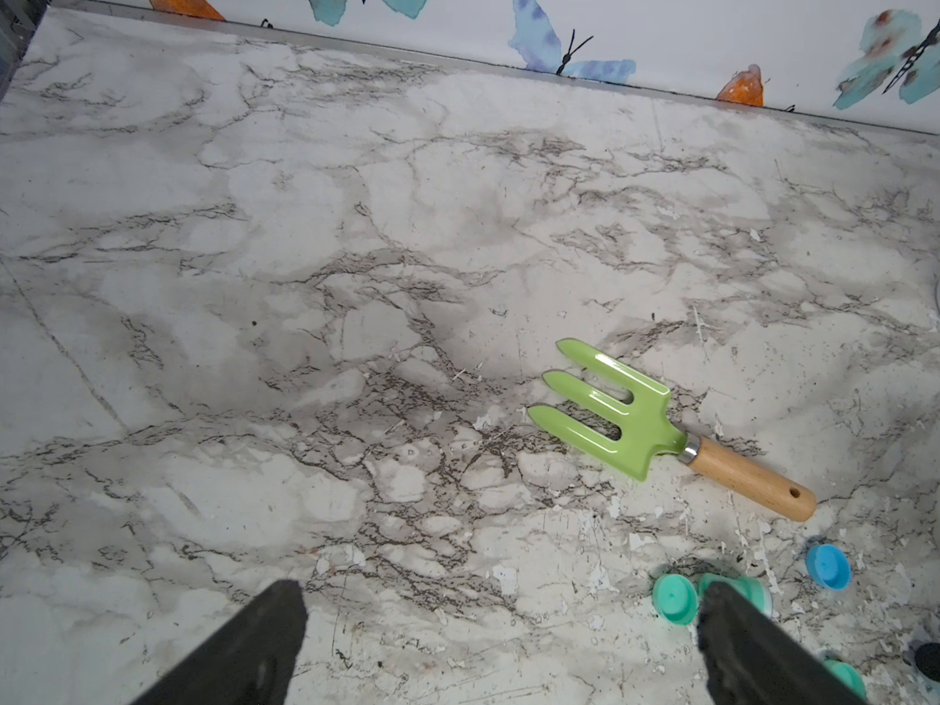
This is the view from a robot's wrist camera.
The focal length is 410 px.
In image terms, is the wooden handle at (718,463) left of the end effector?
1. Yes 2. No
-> 2
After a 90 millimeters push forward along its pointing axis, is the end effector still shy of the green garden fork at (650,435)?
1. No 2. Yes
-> 2
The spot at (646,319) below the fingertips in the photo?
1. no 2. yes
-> 1
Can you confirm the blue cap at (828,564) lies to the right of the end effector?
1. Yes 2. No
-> 1
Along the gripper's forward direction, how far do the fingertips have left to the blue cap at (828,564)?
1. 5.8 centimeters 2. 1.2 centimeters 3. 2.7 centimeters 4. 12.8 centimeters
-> 4
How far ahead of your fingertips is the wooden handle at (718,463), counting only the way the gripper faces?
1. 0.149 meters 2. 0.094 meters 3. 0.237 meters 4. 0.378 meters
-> 1
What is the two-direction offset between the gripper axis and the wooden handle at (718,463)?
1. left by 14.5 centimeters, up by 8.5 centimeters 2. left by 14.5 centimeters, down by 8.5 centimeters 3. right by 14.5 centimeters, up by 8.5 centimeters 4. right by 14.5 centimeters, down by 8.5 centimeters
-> 4
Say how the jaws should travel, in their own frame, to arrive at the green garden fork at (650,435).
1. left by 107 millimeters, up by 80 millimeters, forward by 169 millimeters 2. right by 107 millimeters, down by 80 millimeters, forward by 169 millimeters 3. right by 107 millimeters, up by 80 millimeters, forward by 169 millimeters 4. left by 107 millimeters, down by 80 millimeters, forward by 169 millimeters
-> 2
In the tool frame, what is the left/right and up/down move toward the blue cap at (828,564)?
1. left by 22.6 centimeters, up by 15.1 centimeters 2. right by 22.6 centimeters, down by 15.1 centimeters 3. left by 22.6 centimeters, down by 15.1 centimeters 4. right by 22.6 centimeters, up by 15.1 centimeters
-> 2
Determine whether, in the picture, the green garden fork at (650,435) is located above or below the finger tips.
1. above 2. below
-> 1
